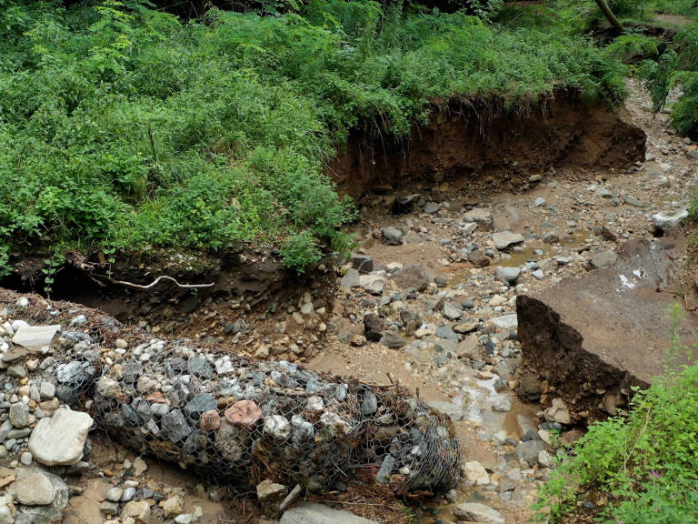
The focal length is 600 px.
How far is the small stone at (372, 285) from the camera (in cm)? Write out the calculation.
Edges: (358, 284), (386, 284)
Real size ≈ 31.5 cm
Size in pixels = 386 − 358 = 28 px
Distance from the camera = focal length × real size / size in pixels = 600 × 31.5 / 28 = 675.0 cm
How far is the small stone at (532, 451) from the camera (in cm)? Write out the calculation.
Edges: (515, 449), (545, 449)
Real size ≈ 22.2 cm
Size in pixels = 545 − 515 = 30 px
Distance from the camera = focal length × real size / size in pixels = 600 × 22.2 / 30 = 444.0 cm
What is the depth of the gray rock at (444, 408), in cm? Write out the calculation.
Edges: (430, 401), (460, 420)
Real size ≈ 29.8 cm
Size in pixels = √((460 − 430)² + (420 − 401)²) = 36 px
Distance from the camera = focal length × real size / size in pixels = 600 × 29.8 / 36 = 496.7 cm
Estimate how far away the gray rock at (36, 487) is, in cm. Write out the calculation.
Edges: (10, 492), (56, 492)
Real size ≈ 23.9 cm
Size in pixels = 56 − 10 = 46 px
Distance from the camera = focal length × real size / size in pixels = 600 × 23.9 / 46 = 311.7 cm
